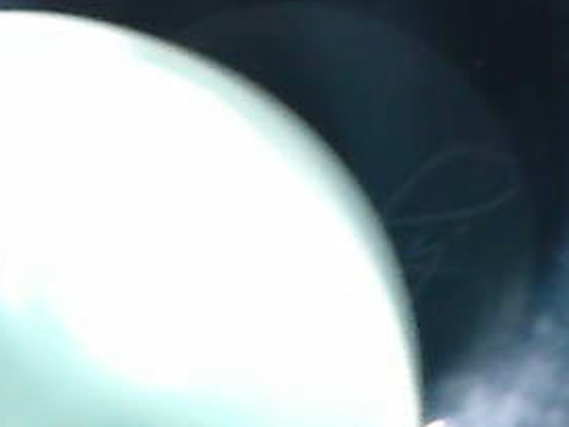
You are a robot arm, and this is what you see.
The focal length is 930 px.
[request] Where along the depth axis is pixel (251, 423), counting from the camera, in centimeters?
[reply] 18.9 centimeters
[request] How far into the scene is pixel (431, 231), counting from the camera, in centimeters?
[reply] 17.2 centimeters
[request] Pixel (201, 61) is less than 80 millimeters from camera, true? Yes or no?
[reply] no
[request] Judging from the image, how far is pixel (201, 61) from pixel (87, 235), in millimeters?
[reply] 42 millimeters
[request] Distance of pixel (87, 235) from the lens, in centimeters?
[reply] 19.0 centimeters
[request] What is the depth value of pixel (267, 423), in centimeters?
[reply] 18.8 centimeters
